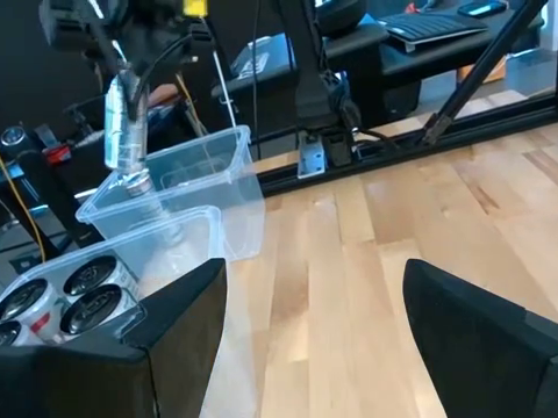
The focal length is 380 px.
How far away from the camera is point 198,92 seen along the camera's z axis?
2.753m

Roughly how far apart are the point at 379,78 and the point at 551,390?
0.995 meters

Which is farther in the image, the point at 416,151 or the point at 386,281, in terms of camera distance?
the point at 416,151

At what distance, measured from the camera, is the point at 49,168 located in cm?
196.2

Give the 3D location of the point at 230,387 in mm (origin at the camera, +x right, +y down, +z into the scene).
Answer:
(-50, 186, 387)

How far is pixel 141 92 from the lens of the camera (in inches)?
17.29

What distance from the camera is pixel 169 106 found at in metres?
2.278

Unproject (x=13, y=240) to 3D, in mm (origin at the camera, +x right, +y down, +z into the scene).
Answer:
(-2353, 283, 3238)

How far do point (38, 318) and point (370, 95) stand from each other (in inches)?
34.75

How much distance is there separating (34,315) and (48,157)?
6.748ft

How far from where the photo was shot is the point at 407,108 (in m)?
1.002

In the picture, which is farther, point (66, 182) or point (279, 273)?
point (66, 182)

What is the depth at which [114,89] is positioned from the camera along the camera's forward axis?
0.442 meters

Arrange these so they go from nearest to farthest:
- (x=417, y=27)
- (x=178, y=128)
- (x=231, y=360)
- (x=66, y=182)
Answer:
(x=231, y=360), (x=417, y=27), (x=66, y=182), (x=178, y=128)

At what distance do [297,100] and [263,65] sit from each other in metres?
0.472

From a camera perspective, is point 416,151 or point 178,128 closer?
point 416,151

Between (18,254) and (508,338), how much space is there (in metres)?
3.699

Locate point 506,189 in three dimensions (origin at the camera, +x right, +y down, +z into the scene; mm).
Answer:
(303, -26, 508)

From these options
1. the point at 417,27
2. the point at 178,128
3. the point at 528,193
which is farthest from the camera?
the point at 178,128

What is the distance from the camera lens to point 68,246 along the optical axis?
283.2cm

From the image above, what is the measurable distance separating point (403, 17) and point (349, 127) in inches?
29.88

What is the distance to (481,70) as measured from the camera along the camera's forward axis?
56.1 centimetres

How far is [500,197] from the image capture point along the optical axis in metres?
0.498
